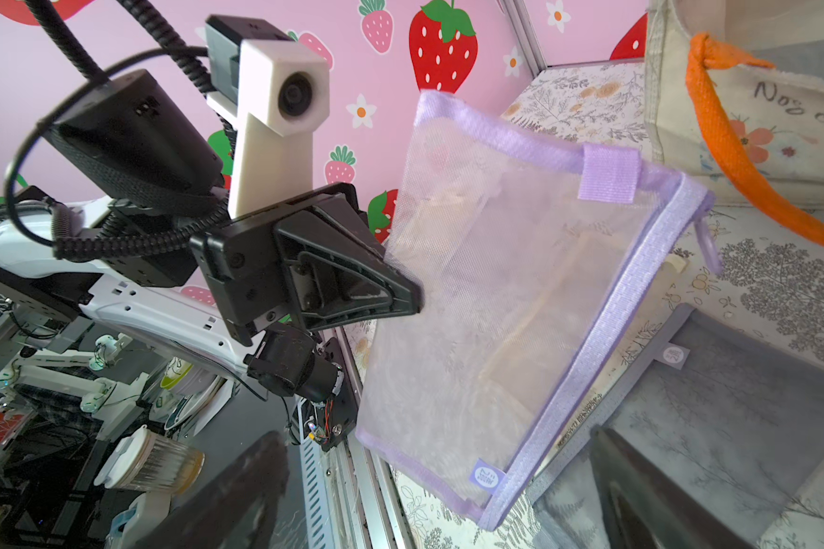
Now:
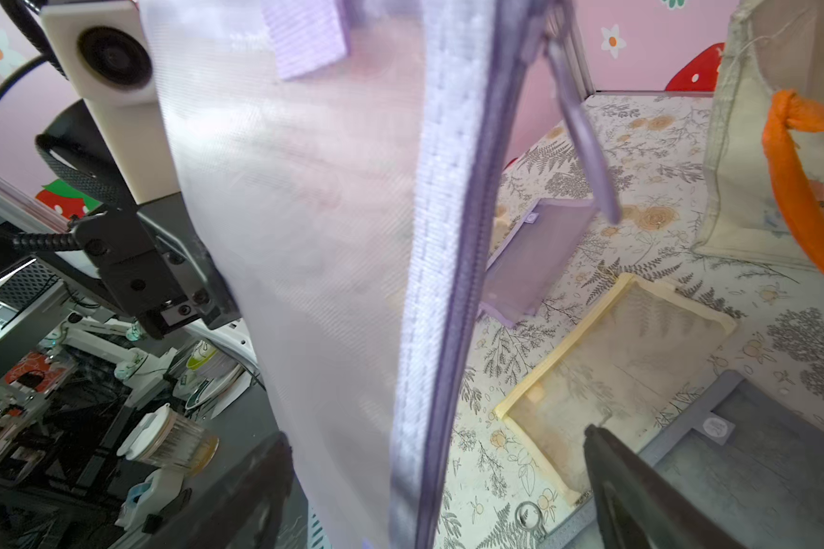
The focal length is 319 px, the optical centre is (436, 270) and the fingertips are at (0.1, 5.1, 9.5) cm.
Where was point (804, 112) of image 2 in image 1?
[717, 52]
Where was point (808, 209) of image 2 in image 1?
[730, 142]
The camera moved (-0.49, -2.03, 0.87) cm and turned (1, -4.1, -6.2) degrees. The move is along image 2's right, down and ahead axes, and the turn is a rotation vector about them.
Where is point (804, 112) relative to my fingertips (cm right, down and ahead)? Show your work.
Same point in image 1: (717, 52)
Lens distortion: small, but non-square pixels can throw off triangulation
Estimated depth: about 17.1 cm
Right of the camera: about 19.9 cm
Down from the camera: about -7.9 cm
From the fingertips = (right, down, depth) - fingertips = (19.9, -7.9, 17.1) - (0.1, 5.1, 9.5) = (19.8, -13.0, 7.6) cm
Between the fingers? no
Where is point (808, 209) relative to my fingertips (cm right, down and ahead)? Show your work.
Same point in image 1: (730, 142)
Lens distortion: small, but non-square pixels can throw off triangulation
Estimated depth: about 19.6 cm
Right of the camera: about 23.0 cm
Down from the camera: about -3.5 cm
From the fingertips = (right, down, depth) - fingertips = (23.0, -3.5, 19.6) - (0.1, 5.1, 9.5) = (22.9, -8.6, 10.1) cm
Between the fingers? no
